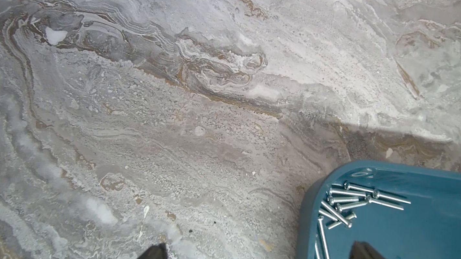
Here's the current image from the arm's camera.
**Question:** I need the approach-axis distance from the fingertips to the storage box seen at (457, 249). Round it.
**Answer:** 9 cm

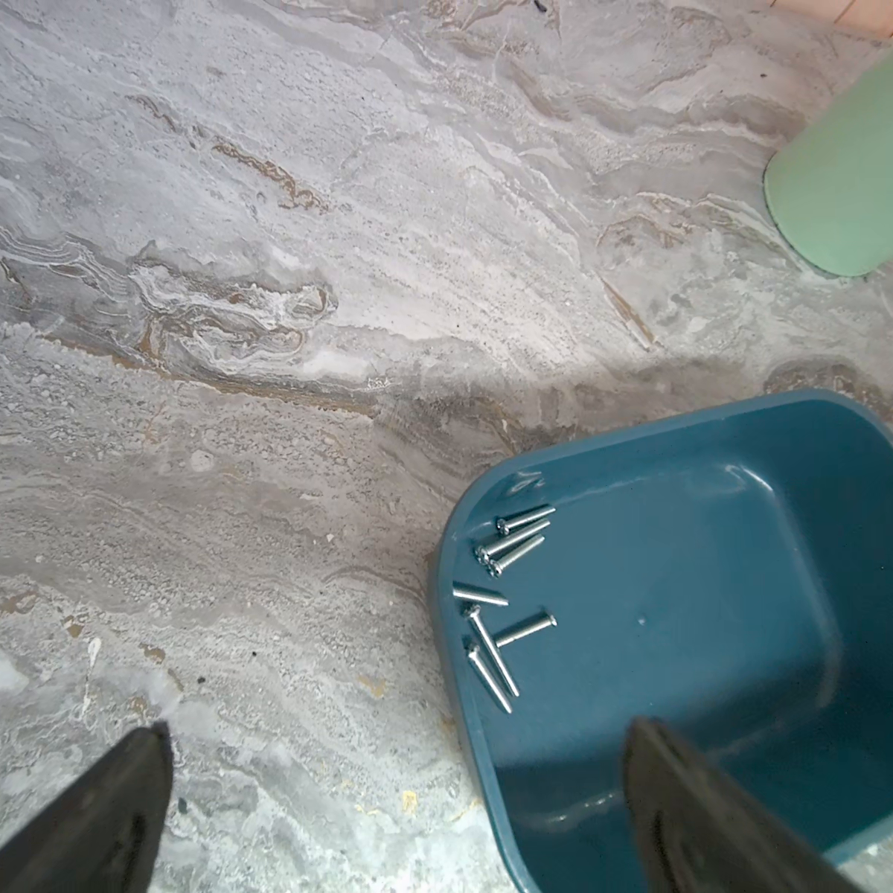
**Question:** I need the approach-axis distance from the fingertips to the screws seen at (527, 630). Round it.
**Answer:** 12 cm

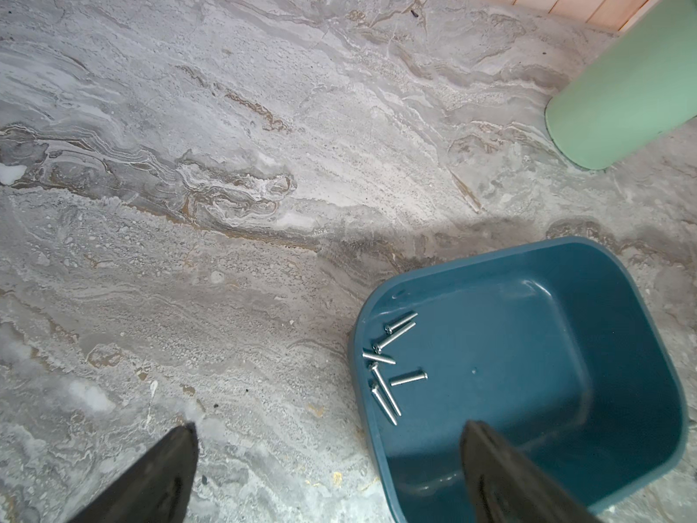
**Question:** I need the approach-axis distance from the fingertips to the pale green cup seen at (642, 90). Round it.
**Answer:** 25 cm

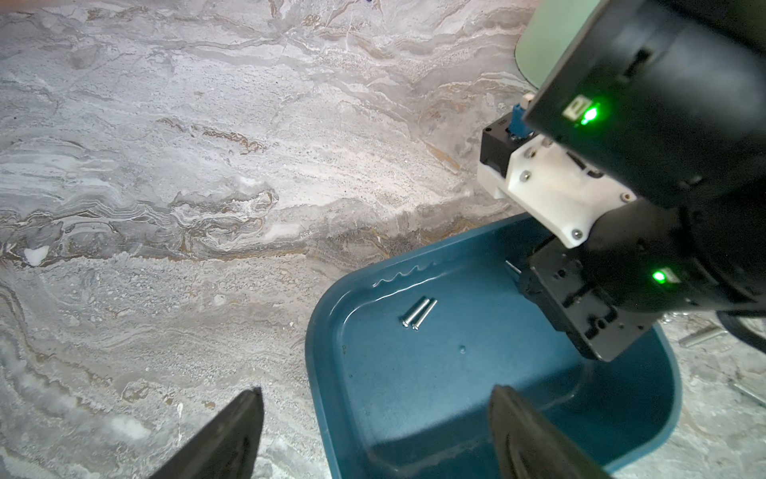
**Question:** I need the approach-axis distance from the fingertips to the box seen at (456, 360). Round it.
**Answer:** 11 cm

